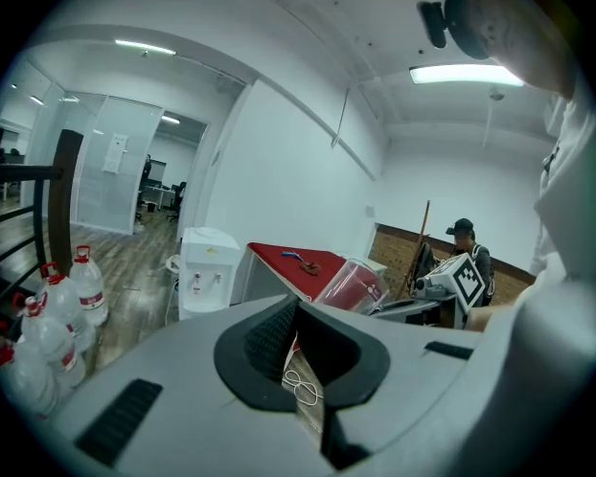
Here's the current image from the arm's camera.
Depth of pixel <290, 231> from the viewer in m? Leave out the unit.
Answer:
1.47
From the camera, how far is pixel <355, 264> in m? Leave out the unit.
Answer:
0.18
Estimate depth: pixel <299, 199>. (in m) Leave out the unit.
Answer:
1.42
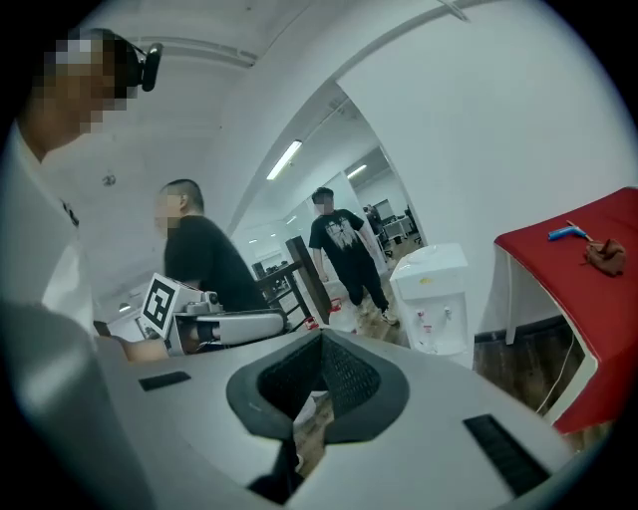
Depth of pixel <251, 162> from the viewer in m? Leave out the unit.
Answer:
1.50
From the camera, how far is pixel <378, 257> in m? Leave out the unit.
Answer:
3.04
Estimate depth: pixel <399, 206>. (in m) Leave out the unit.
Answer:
4.83
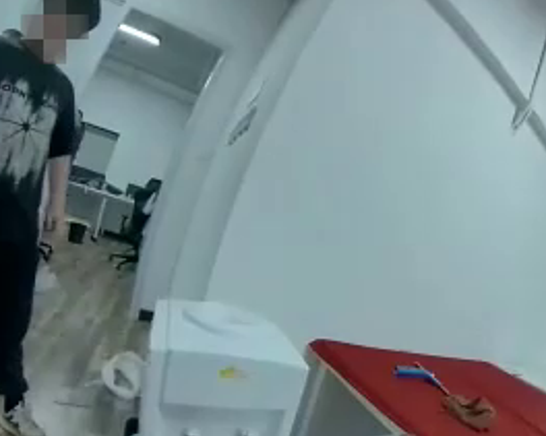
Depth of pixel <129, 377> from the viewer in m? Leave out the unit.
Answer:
1.74
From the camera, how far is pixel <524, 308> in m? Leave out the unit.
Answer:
1.42
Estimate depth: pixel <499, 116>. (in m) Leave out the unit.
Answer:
1.24
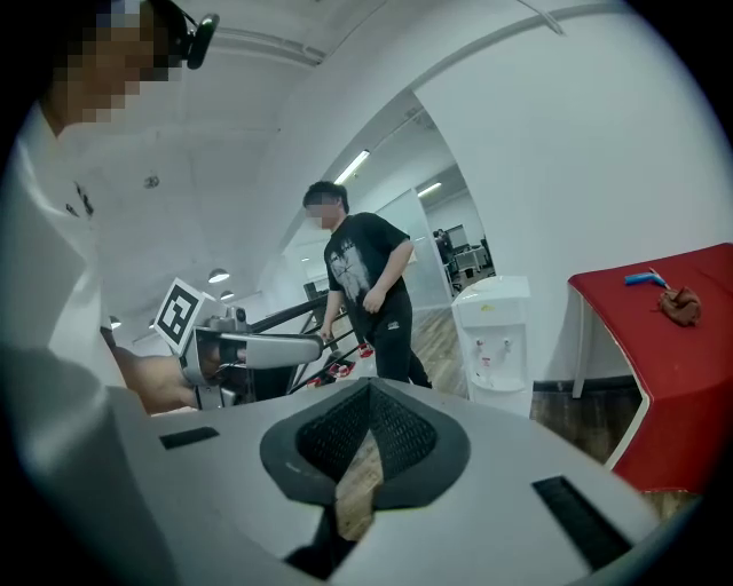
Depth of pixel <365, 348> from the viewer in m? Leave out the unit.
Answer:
1.34
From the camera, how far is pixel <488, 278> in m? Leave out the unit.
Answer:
0.71
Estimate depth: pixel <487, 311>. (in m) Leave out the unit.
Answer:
0.55
